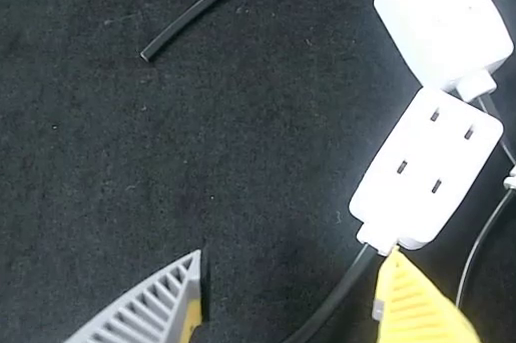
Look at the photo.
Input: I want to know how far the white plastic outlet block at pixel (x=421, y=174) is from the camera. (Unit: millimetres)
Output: 149 mm
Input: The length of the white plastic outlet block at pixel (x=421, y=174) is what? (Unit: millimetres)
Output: 57 mm
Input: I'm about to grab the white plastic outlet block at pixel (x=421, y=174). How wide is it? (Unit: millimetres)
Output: 30 mm
